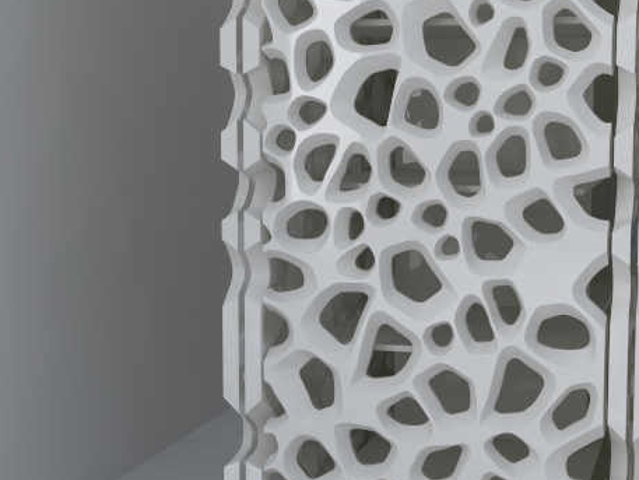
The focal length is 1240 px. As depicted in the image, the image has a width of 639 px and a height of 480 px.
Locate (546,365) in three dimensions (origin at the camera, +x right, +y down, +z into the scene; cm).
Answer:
(63, 35, 343)

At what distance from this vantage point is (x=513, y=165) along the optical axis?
433cm

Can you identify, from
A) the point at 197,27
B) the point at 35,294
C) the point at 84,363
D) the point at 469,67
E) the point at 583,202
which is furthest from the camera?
the point at 197,27

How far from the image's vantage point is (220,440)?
594 centimetres

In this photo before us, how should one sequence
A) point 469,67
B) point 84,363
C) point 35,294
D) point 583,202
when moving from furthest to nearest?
point 84,363 → point 35,294 → point 583,202 → point 469,67

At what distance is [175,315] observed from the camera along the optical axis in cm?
585

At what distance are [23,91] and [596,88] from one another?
2335 mm

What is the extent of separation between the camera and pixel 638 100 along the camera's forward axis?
3504 mm

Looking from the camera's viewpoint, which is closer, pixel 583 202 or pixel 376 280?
pixel 376 280

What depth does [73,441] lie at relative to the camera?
4969 millimetres

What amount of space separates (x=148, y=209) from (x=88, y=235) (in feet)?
1.82

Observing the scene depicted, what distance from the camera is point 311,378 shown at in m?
4.16

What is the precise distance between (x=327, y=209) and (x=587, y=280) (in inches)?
30.2

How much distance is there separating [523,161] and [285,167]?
1086mm

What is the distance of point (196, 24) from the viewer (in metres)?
5.97

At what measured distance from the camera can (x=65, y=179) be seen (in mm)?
4831

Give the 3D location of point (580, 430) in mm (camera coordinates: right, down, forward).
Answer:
(729, 530, 3424)

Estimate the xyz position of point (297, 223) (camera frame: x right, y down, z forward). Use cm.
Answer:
(-7, -5, 403)

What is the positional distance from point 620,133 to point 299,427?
1.26m

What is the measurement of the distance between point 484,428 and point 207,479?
211 cm

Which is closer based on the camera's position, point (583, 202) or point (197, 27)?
point (583, 202)

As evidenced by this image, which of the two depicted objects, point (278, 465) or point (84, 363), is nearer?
point (278, 465)

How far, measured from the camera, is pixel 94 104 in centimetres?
503
